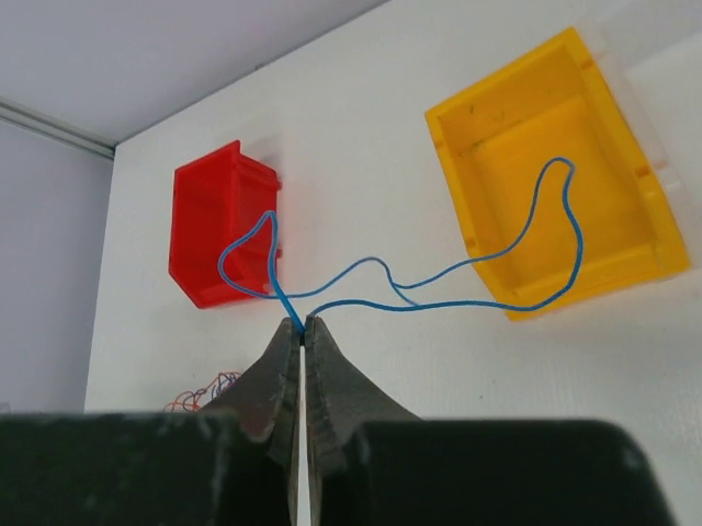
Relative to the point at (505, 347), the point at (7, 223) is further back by 34 centimeters.
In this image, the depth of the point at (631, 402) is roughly 36 centimeters.
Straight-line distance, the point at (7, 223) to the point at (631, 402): 90 centimeters.
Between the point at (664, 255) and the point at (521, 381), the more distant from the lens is the point at (521, 381).
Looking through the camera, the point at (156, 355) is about 66 centimeters away.
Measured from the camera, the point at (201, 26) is 61 centimeters away.
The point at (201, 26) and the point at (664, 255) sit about 58 centimeters from each other.
